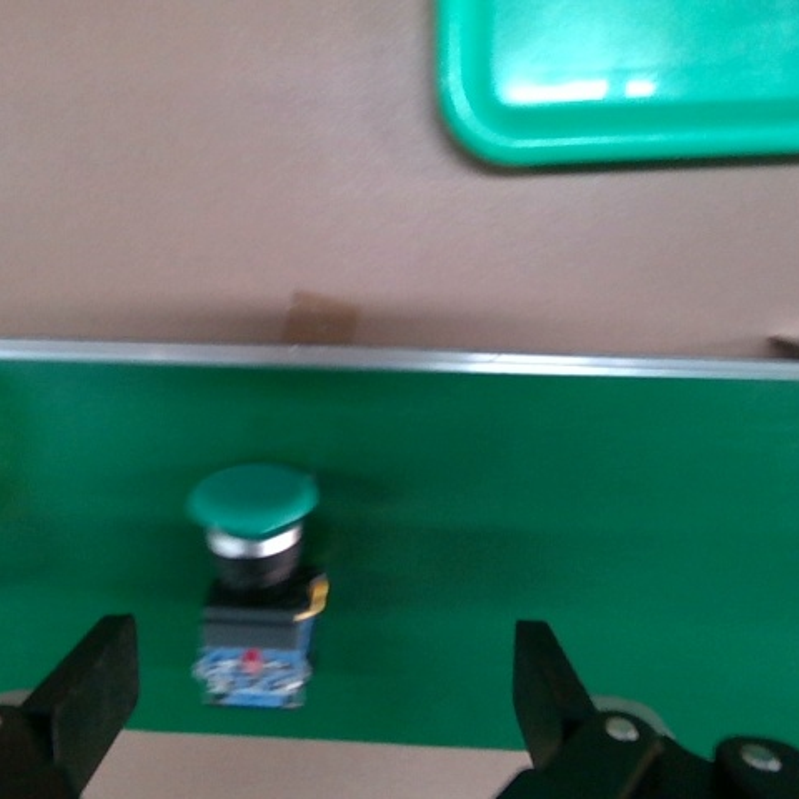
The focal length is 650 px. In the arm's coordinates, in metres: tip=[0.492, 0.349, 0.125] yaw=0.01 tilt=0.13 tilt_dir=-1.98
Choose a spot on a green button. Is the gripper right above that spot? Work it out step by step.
Green button: at (255, 585)
Going straight down, the gripper lands at: (350, 532)
Offset right in the picture ~ -0.028 m
Offset up in the picture ~ -0.008 m
Picture right, in the arm's axes = (cos(yaw), sin(yaw)) = (cos(0.01), sin(0.01)) = (1.000, 0.010)
Picture up, in the arm's axes = (-sin(yaw), cos(yaw)) = (-0.010, 1.000)
Move = offset right * picture right + offset up * picture up = -0.028 * (1.000, 0.010) + (-0.008) * (-0.010, 1.000) = (-0.028, -0.008) m
Target = tip + move = (0.492, 0.349) + (-0.028, -0.008) = (0.464, 0.341) m
Distance to move = sqrt((-0.028)**2 + (-0.008)**2) = 0.029 m
Lined up (within 0.02 m)? 0.029 >= 0.02, so no
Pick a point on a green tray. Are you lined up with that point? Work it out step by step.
Green tray: at (671, 84)
Going straight down, the gripper lands at: (350, 532)
Offset right in the picture ~ 0.123 m
Offset up in the picture ~ 0.155 m
Picture right, in the arm's axes = (cos(yaw), sin(yaw)) = (cos(0.01), sin(0.01)) = (1.000, 0.010)
Picture up, in the arm's axes = (-sin(yaw), cos(yaw)) = (-0.010, 1.000)
Move = offset right * picture right + offset up * picture up = 0.123 * (1.000, 0.010) + 0.155 * (-0.010, 1.000) = (0.121, 0.156) m
Target = tip + move = (0.492, 0.349) + (0.121, 0.156) = (0.613, 0.505) m
Distance to move = sqrt(0.121**2 + 0.156**2) = 0.197 m
Lined up (within 0.02 m)? 0.197 >= 0.02, so no
